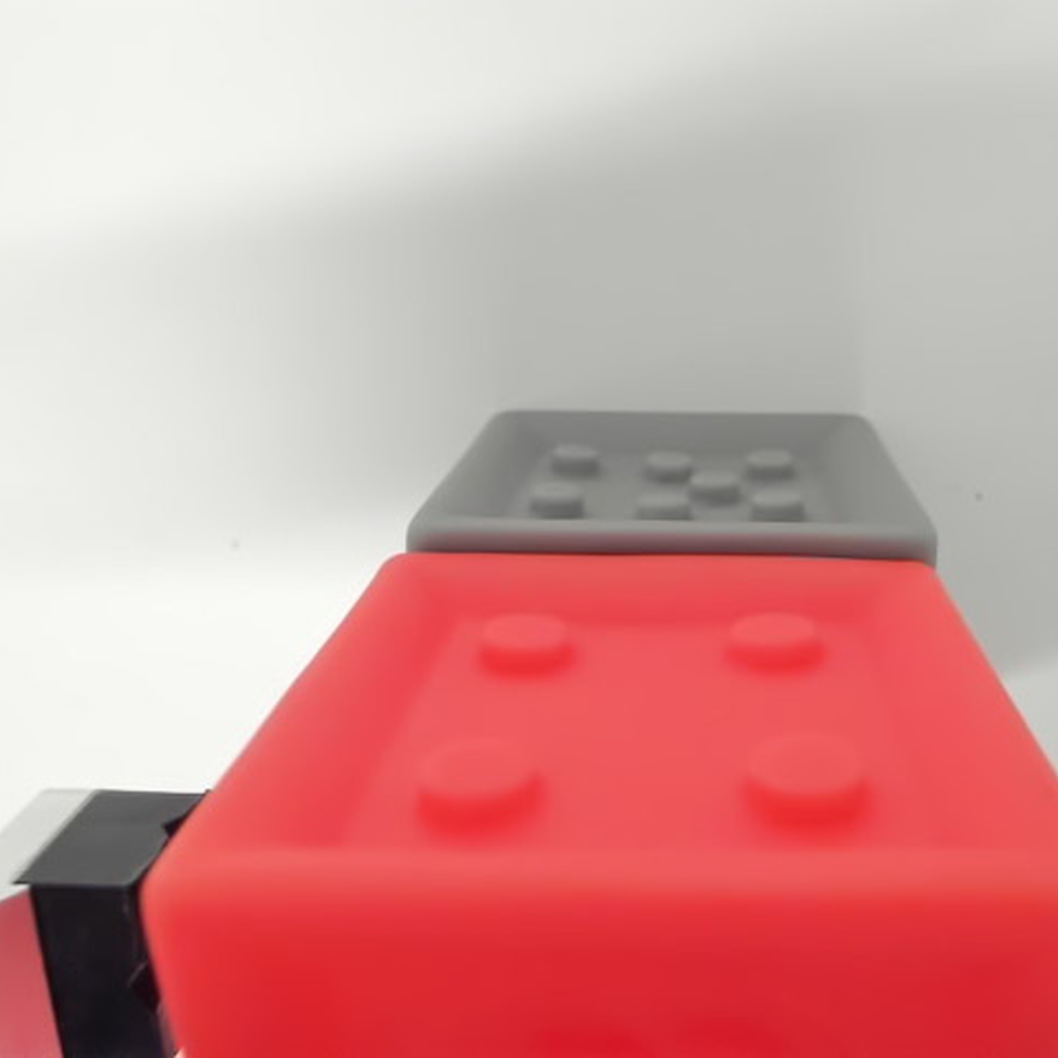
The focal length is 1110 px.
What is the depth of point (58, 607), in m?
0.171
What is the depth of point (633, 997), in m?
0.064
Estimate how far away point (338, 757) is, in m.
0.072
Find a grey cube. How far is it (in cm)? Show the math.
Position in the image: (596, 483)
Edge pixels: (447, 478), (908, 489)
Size in the image = √((908 − 447)² + (489 − 478)²) = 461 px
Real size ≈ 5.2 cm
Distance = focal length × real size ÷ size in the image = 1110 × 5.2 ÷ 461 = 12.5 cm
